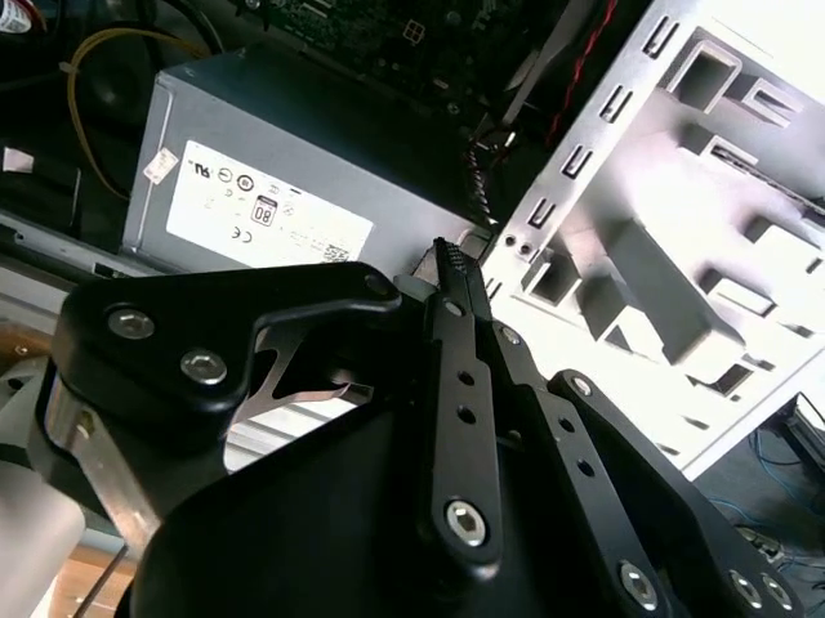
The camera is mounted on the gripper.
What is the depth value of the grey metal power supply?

Maybe 196 mm.

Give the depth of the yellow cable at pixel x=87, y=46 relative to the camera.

Somewhere near 267 mm.

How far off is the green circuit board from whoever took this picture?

Roughly 301 mm from the viewpoint.

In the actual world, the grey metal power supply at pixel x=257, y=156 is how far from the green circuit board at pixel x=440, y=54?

Approximately 159 mm.

